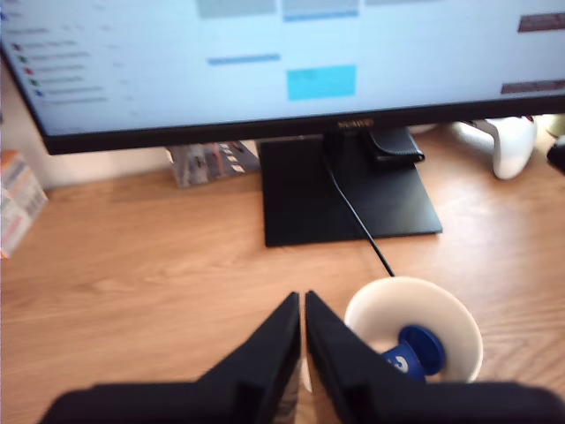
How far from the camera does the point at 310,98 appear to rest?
1.122 feet

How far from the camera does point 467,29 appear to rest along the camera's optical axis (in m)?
0.310

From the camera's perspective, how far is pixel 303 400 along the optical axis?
1.003 feet

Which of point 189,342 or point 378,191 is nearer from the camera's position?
point 189,342

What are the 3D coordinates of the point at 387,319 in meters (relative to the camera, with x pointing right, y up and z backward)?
(0.076, -0.081, -0.297)

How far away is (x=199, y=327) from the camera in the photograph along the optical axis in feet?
1.163

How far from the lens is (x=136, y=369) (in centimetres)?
33.0

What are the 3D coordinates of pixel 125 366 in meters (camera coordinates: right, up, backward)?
(-0.132, -0.129, -0.333)

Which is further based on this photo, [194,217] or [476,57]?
[194,217]

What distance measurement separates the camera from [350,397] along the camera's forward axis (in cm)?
6.8

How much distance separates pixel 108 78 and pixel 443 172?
0.374 meters

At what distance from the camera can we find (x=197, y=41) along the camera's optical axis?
0.308 meters

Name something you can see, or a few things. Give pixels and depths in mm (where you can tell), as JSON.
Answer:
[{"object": "blue capsule", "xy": [415, 352], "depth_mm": 288}, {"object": "black cable", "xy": [359, 222]}, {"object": "cup", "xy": [450, 311], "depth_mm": 269}]

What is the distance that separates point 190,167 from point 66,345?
226mm

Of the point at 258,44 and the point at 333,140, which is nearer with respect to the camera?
the point at 258,44

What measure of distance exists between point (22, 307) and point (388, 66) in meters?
0.396

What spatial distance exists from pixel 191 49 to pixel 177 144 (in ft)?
0.292

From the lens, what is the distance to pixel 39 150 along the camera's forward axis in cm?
46.3
